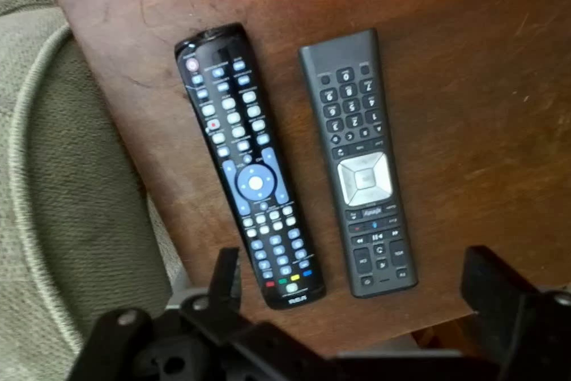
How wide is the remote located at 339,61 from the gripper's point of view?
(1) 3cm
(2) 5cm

(2) 5cm

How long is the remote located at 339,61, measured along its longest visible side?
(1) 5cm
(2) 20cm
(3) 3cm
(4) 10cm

(2) 20cm

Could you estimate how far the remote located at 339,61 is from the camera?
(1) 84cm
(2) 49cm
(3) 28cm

(3) 28cm

